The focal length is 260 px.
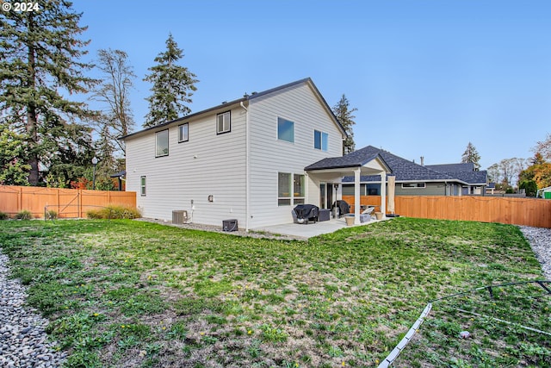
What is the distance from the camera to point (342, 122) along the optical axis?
34.8m

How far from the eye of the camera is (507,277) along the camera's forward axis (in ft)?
16.2

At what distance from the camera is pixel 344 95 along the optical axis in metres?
35.5

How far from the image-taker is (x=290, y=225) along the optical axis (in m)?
11.5

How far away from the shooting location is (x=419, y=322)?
10.1 feet

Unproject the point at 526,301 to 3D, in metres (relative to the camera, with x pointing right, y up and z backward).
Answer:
(3.65, -1.70, -3.81)

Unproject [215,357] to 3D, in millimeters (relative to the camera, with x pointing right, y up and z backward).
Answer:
(-553, -1599, -2422)

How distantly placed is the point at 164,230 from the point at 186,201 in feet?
8.87

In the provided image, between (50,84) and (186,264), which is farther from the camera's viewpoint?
(50,84)

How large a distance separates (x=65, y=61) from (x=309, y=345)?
24.8m

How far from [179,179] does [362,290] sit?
1117 cm

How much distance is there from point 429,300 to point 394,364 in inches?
74.3

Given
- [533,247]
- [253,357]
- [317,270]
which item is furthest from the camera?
[533,247]

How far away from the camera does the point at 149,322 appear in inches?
120

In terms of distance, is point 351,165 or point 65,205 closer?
point 351,165

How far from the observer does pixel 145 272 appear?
4965 mm

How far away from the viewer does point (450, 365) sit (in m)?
2.37

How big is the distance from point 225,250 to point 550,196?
2829cm

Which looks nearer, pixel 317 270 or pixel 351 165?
pixel 317 270

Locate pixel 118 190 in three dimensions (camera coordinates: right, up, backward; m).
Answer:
(-13.25, -0.51, -22.11)

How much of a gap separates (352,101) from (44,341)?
37100 mm

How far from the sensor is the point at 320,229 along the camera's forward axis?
10406 mm

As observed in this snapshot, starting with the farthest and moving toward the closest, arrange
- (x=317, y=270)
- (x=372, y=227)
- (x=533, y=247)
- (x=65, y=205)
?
(x=65, y=205)
(x=372, y=227)
(x=533, y=247)
(x=317, y=270)
